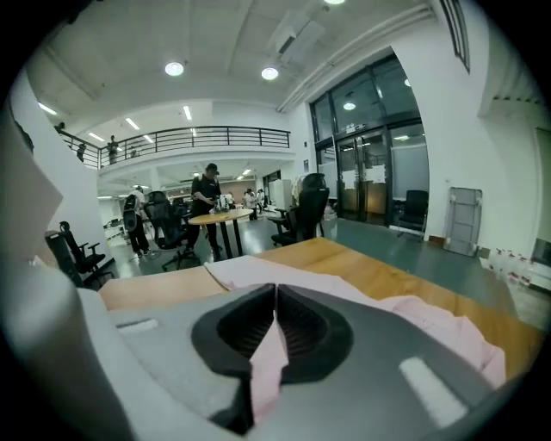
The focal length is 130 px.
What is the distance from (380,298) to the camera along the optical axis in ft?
0.74

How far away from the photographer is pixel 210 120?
388.4 cm

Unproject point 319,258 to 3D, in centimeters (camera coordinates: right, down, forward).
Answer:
(15.5, 13.7, 44.4)

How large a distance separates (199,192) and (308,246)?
2147mm

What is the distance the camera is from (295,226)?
4.559 ft

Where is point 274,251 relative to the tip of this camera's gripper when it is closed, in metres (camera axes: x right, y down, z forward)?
(-0.004, 0.077, 0.426)

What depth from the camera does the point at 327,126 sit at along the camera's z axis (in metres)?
3.84

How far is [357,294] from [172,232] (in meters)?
2.13

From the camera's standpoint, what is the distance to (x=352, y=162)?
3.35 metres

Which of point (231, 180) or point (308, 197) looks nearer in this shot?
point (308, 197)

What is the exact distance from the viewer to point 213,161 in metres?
4.29

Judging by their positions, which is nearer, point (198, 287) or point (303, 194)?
point (198, 287)

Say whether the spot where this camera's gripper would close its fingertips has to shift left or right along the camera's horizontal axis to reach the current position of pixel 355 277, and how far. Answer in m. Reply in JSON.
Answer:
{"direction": "right", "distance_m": 0.231}

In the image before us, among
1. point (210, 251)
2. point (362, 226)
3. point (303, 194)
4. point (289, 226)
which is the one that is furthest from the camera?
point (362, 226)

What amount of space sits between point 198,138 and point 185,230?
3.98 meters

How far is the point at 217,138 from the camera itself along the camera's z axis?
13.411ft

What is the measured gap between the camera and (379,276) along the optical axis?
0.30 metres

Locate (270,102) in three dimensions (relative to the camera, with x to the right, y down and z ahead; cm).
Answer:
(-25.7, -512.4, 443.0)

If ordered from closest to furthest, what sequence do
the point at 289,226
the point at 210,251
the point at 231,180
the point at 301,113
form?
the point at 289,226 < the point at 210,251 < the point at 301,113 < the point at 231,180

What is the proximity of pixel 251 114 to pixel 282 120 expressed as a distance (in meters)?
1.42

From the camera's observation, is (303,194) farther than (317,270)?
Yes

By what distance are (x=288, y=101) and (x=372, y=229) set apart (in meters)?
5.51

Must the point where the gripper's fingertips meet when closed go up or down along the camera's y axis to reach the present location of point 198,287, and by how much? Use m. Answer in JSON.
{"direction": "down", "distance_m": 0.144}

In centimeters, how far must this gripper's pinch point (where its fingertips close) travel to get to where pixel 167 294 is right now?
39.3

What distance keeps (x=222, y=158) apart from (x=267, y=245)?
3.53 m

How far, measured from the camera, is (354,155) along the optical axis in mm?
3241

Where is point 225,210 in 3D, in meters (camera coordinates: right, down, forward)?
(-0.898, -0.178, 2.165)
